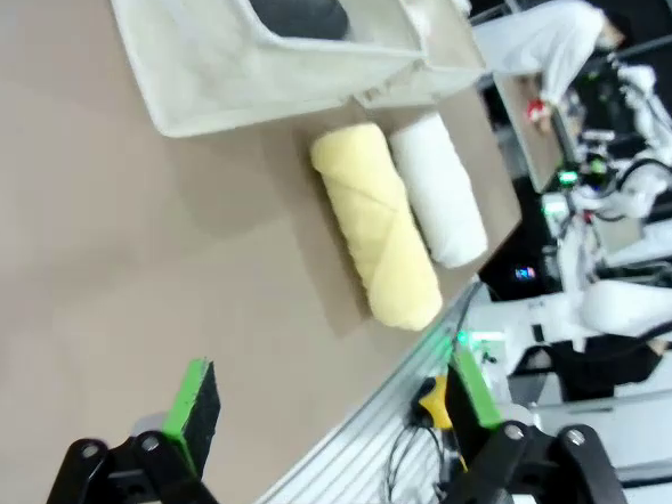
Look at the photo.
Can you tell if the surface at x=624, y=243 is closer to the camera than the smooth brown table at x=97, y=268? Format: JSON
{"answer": false}
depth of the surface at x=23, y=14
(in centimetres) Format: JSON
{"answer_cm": 22.7}
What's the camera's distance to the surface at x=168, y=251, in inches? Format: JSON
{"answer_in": 11.9}
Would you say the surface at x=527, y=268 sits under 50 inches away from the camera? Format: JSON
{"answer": false}
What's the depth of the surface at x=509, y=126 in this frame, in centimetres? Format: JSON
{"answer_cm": 175.9}
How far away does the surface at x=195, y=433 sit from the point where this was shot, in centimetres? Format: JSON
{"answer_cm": 10.5}
